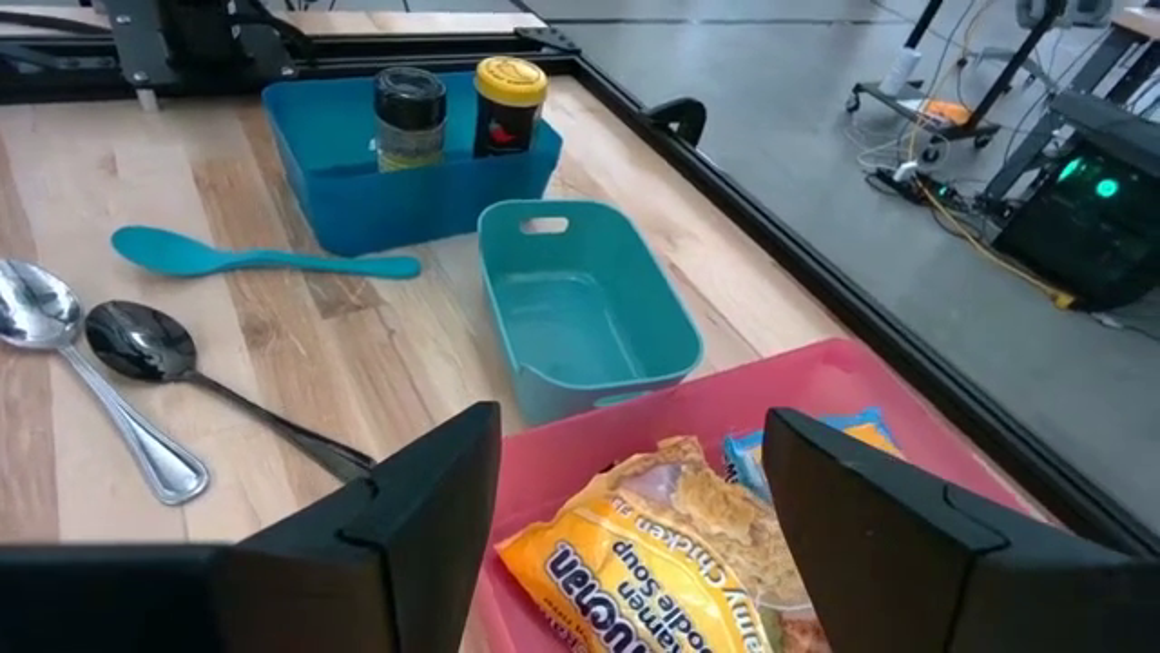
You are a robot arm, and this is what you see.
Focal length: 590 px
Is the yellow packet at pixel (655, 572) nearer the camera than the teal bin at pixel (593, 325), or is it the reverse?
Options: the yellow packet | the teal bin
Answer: the yellow packet
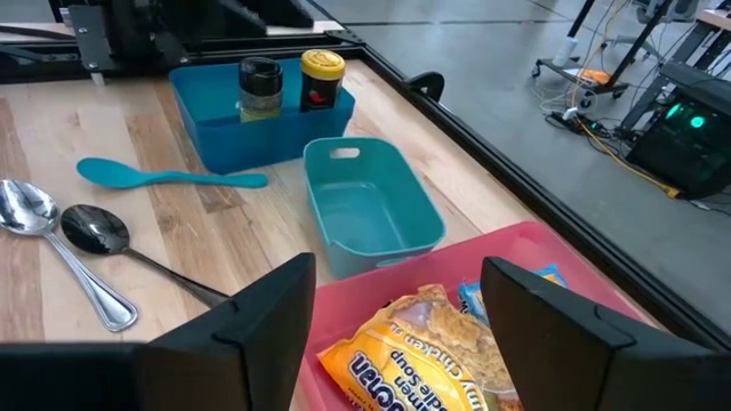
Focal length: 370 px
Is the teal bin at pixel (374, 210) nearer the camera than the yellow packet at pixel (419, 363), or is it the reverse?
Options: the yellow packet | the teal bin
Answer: the yellow packet
